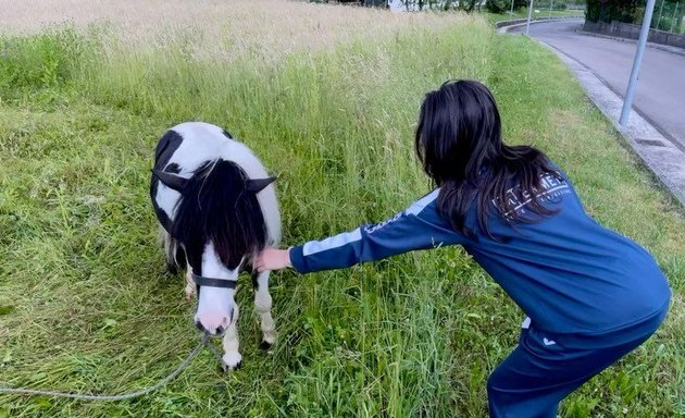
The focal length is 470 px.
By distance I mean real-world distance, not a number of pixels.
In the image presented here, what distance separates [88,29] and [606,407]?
8219 mm

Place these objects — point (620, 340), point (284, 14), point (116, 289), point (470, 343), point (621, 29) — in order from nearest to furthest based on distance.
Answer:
1. point (620, 340)
2. point (470, 343)
3. point (116, 289)
4. point (284, 14)
5. point (621, 29)

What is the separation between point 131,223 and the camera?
3.50 metres

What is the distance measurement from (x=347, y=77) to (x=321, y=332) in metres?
2.44

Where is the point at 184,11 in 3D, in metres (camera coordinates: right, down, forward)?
(-3.16, -3.94, 9.30)

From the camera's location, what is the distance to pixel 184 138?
2930 millimetres

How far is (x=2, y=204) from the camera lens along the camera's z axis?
3.53 metres

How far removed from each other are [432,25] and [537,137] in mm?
5164

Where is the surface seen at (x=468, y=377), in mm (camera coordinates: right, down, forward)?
(595, 796, 2209)

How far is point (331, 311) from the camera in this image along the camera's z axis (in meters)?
2.47

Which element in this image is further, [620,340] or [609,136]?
[609,136]

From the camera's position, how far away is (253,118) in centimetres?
428

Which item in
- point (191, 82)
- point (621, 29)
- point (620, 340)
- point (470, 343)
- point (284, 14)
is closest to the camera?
point (620, 340)

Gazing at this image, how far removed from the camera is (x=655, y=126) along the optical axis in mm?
6949

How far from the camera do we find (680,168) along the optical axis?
5117mm

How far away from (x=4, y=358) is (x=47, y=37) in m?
6.20

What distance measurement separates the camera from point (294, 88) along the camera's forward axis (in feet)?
13.7

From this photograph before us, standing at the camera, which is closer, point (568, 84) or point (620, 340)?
point (620, 340)

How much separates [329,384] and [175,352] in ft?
3.06

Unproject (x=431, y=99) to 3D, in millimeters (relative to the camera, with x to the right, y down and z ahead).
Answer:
(318, -393, 1675)

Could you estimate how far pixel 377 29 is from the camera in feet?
25.3

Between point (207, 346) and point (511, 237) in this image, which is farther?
point (207, 346)

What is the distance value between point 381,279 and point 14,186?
324 cm
